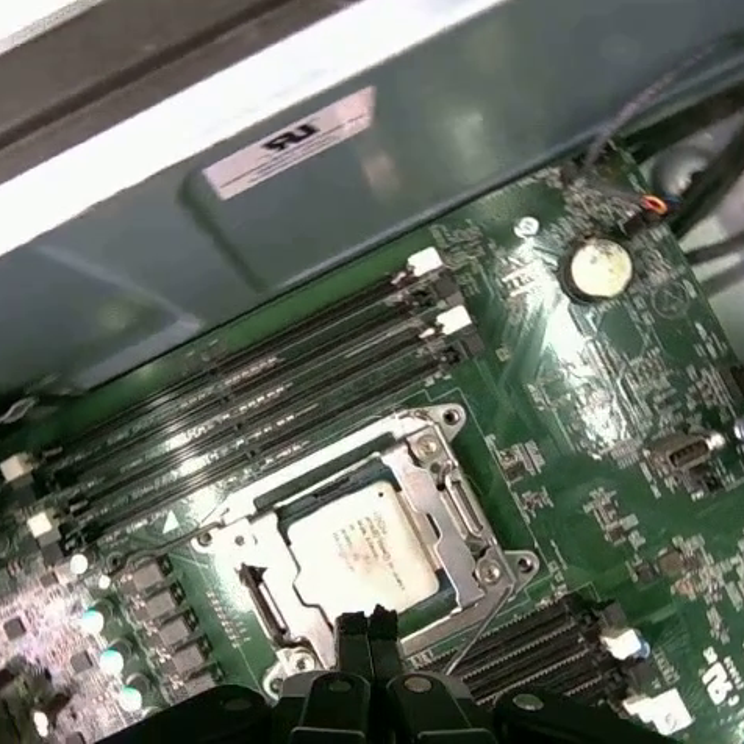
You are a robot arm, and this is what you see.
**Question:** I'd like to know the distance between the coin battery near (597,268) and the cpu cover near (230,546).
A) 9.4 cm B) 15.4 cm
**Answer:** B

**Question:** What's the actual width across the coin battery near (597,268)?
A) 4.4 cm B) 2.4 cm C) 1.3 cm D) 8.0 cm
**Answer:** B

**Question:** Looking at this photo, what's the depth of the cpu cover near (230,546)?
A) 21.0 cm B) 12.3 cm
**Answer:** A

